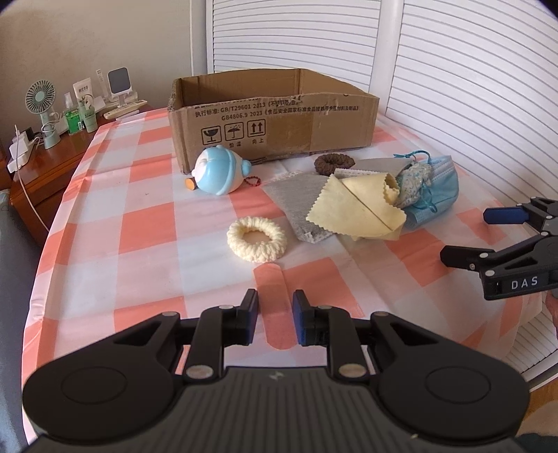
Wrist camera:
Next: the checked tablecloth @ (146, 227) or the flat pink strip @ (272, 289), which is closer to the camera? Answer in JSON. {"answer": "flat pink strip"}
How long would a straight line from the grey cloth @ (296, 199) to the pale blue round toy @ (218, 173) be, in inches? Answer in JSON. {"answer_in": 2.9}
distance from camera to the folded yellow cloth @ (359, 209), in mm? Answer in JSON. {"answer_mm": 201}
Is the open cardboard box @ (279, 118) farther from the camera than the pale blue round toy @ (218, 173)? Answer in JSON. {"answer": true}
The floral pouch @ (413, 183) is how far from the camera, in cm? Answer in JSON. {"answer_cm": 21.3}
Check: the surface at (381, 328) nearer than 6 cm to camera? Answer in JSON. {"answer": false}
